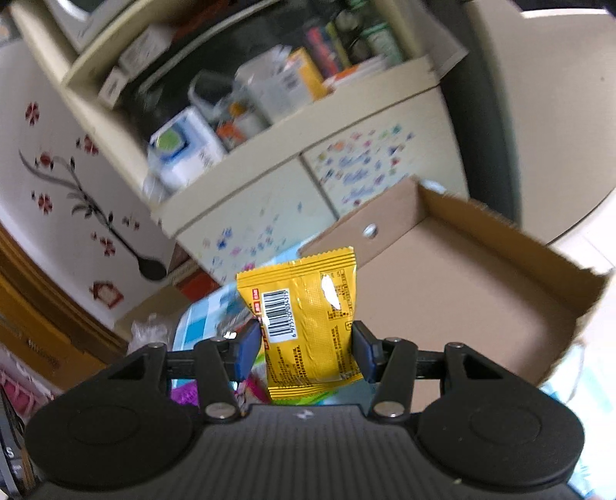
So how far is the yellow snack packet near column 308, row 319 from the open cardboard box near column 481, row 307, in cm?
~21.5 cm

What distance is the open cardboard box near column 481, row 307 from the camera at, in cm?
~24.9 cm

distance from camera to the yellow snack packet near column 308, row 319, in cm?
~12.9 cm

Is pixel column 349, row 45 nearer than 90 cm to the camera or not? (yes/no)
yes

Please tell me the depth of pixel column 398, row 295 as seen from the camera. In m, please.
~0.318 m

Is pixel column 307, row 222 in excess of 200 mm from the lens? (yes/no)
yes

